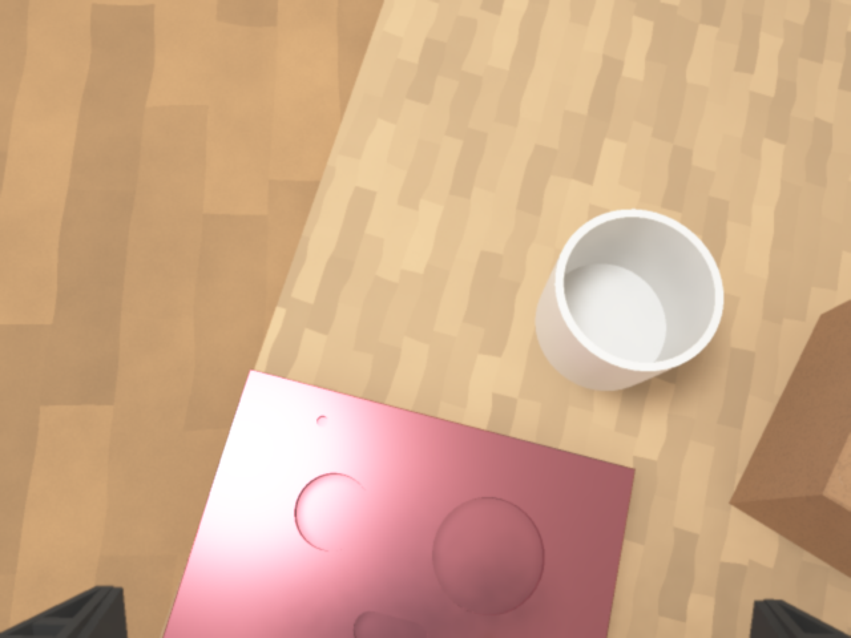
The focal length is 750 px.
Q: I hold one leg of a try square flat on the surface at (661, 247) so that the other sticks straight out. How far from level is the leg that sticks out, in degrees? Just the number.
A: 2
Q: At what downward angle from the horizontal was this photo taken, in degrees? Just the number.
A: 74
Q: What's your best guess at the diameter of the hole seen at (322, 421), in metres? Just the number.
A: 0.004
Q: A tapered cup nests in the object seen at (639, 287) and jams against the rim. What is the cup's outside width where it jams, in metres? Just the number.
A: 0.051
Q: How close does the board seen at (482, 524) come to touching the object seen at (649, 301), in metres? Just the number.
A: 0.026
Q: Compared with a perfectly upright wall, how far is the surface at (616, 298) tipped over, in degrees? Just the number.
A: 90
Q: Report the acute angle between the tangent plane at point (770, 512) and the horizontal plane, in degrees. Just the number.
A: 90
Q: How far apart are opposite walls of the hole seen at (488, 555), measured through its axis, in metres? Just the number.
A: 0.039
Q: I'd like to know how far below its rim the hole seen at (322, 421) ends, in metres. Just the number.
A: 0.004
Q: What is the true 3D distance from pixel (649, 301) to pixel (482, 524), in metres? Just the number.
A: 0.108
